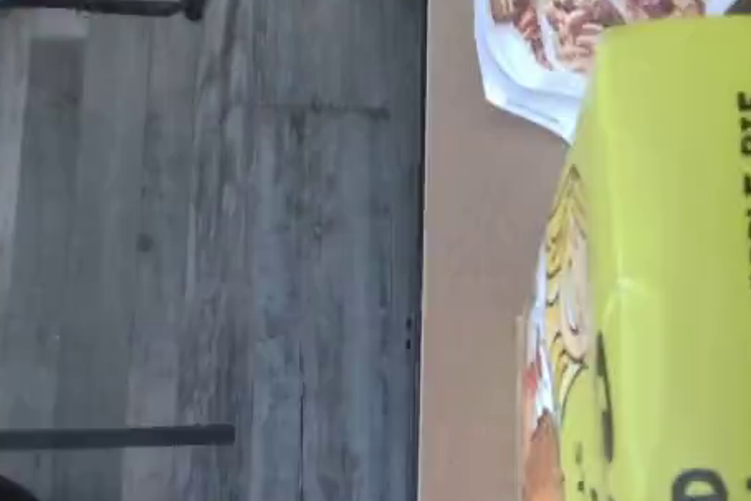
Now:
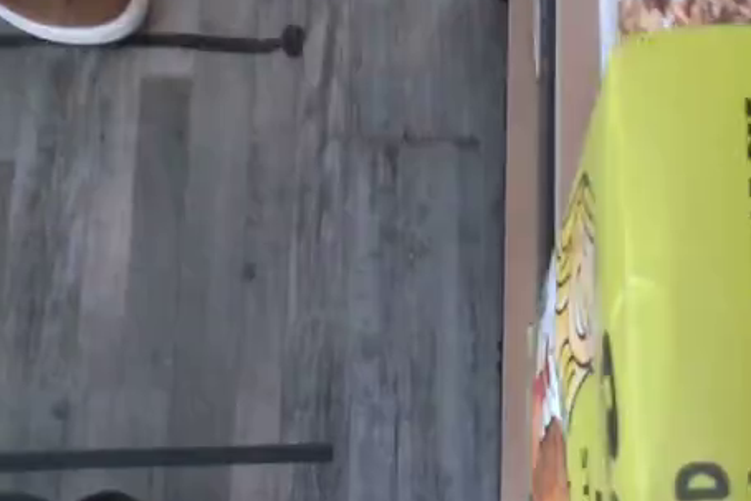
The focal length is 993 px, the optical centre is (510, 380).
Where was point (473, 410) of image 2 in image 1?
[383, 390]
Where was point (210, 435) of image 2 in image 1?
[102, 416]
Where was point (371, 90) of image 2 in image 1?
[276, 56]
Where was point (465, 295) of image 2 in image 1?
[375, 271]
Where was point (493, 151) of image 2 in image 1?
[404, 122]
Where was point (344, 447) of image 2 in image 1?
[247, 427]
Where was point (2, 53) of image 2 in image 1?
out of view
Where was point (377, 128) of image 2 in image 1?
[283, 96]
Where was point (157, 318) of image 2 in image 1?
[45, 292]
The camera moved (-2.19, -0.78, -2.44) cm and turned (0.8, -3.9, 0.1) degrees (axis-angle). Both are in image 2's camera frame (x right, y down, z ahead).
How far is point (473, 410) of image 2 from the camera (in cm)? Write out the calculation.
Match in image 1: (383, 390)
Lens distortion: small
Without the rotation = (383, 390) rotated by (-0.8, 3.9, -0.1) degrees = (451, 404)
Disparity in x = 451 - 473 = -22 px
Pixels from centre = 451 - 510 = -59 px
Depth = (focal length * move right - pixels from centre * move ahead) / disparity = (993 * (-2.19) - (-59) * (-2.44)) / (-22) = (-2174.67 - 143.96) / (-22) = -2318.63 / (-22) = 105.4 cm
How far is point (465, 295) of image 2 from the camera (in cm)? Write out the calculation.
Match in image 1: (375, 271)
Lens distortion: small
Without the rotation = (375, 271) rotated by (-0.8, 3.9, -0.1) degrees = (443, 286)
Disparity in x = 443 - 465 = -22 px
Pixels from centre = 443 - 510 = -67 px
Depth = (focal length * move right - pixels from centre * move ahead) / disparity = (993 * (-2.19) - (-67) * (-2.44)) / (-22) = (-2174.67 - 163.48) / (-22) = -2338.15 / (-22) = 106.3 cm
